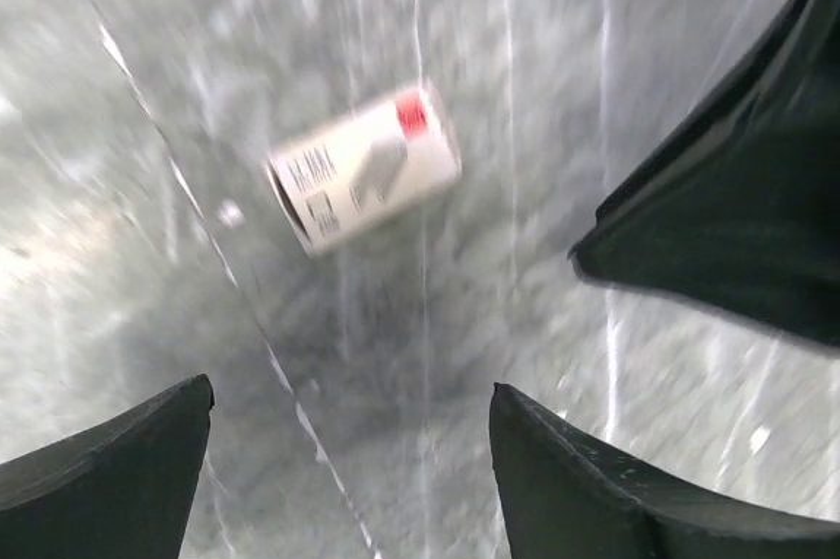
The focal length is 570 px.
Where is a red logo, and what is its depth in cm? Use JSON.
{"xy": [412, 118], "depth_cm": 17.4}
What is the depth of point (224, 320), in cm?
18.0
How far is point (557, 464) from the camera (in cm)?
9.5
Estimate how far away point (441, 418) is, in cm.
20.6
